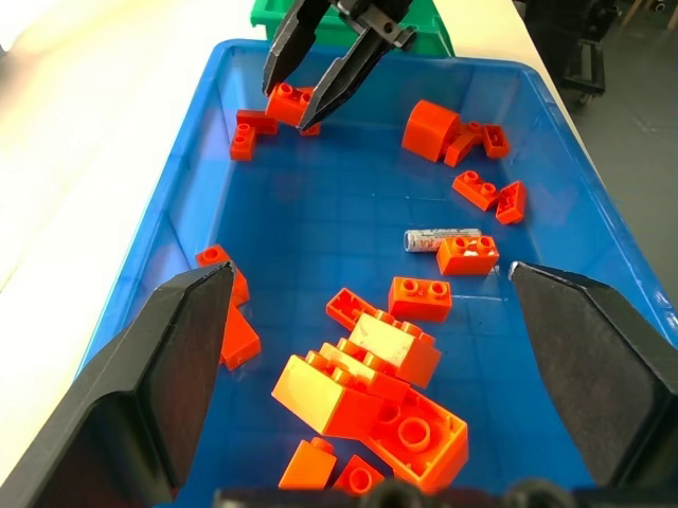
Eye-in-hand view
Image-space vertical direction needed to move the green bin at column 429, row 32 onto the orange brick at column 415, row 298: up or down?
Down
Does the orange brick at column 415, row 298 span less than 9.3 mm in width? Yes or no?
No
